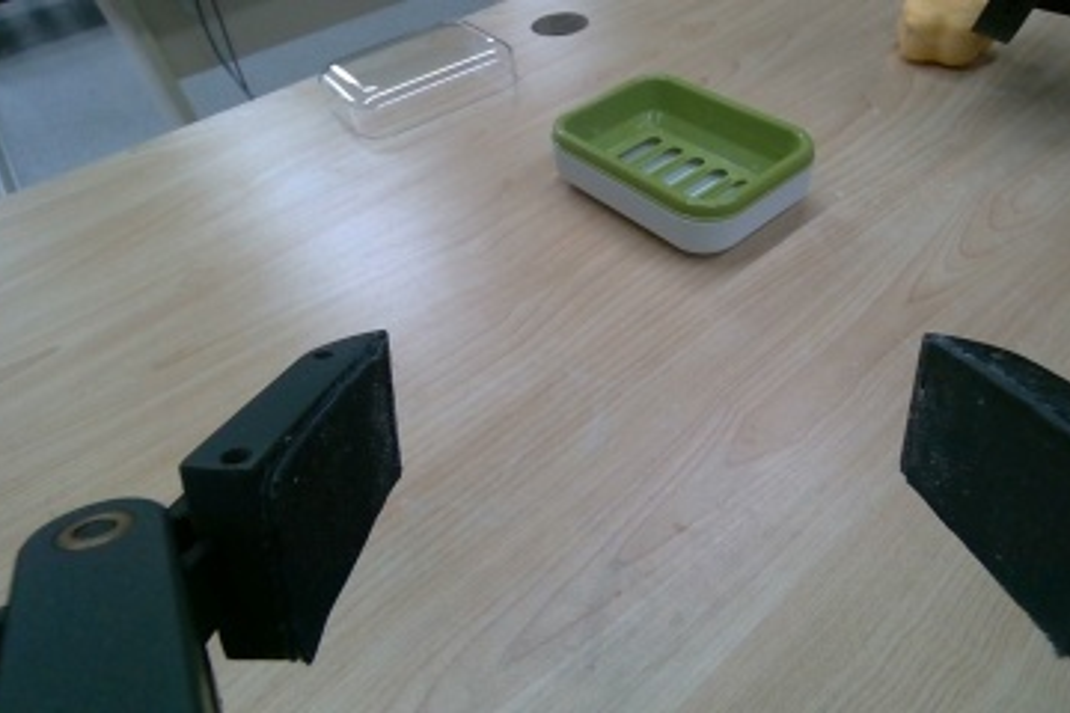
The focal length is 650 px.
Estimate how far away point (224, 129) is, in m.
0.497
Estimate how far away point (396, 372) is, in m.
0.306
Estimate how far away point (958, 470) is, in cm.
8.9
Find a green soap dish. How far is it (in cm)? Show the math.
Position in the image: (696, 164)
Edges: (562, 116), (788, 207)
Size in pixels = √((788 − 562)² + (207 − 116)²) = 244 px
True size ≈ 14.1 cm
Distance = focal length × true size / size in pixels = 650 × 14.1 / 244 = 37.6 cm
